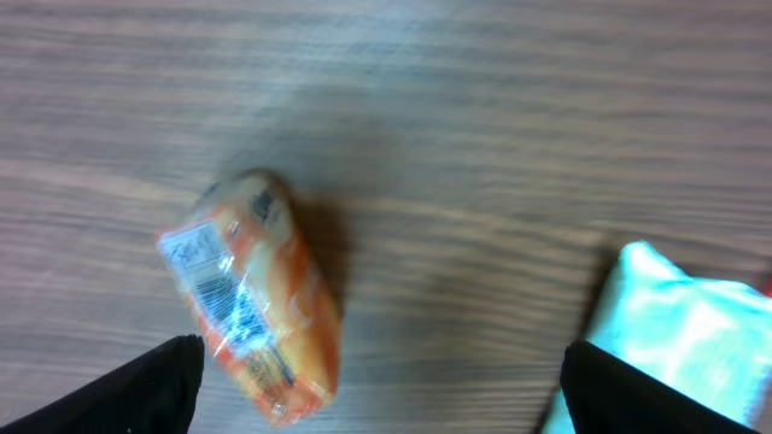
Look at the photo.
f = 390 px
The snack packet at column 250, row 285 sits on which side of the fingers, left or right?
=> That's left.
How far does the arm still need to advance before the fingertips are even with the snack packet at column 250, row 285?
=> Looks like 0.022 metres.
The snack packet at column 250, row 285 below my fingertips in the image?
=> No.
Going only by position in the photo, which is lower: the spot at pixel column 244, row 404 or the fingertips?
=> In the photo, the spot at pixel column 244, row 404 appears lower than the fingertips.
